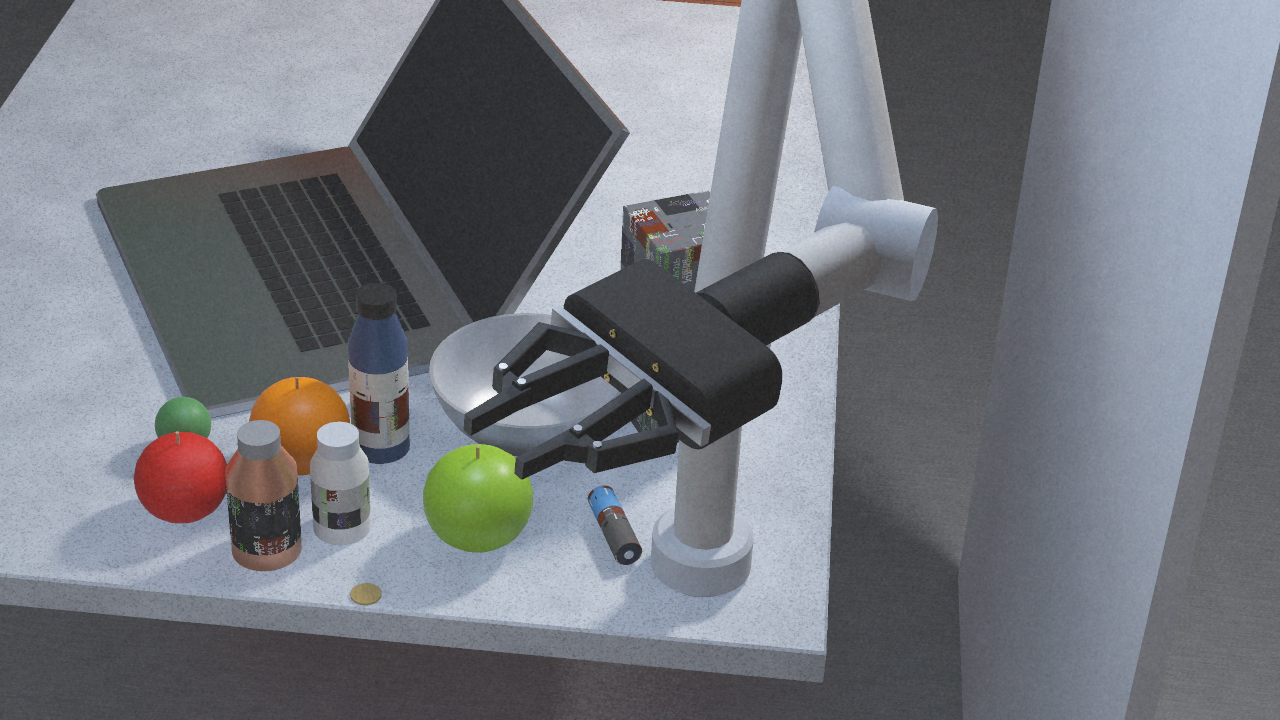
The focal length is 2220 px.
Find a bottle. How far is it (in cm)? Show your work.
Location: (263, 499)
Edge pixels: (227, 498), (298, 493)
Apparent size = √((298 - 227)² + (498 - 493)²) = 71 px
Actual size ≈ 5.0 cm
Depth = focal length × actual size / apparent size = 2220 × 5.0 / 71 = 156.3 cm
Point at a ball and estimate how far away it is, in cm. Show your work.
Location: (183, 417)
Edge pixels: (156, 417), (210, 418)
Apparent size = √((210 - 156)² + (418 - 417)²) = 54 px
Actual size ≈ 4.0 cm
Depth = focal length × actual size / apparent size = 2220 × 4.0 / 54 = 164.4 cm
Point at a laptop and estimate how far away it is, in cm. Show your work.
Location: (373, 209)
Edge pixels: (158, 341), (596, 93)
Apparent size = √((596 - 158)² + (341 - 93)²) = 503 px
Actual size ≈ 41.1 cm
Depth = focal length × actual size / apparent size = 2220 × 41.1 / 503 = 181.4 cm
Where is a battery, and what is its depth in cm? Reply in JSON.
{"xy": [614, 525], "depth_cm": 163.1}
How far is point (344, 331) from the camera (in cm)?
183.4
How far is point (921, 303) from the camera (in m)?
3.352
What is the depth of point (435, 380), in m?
1.713
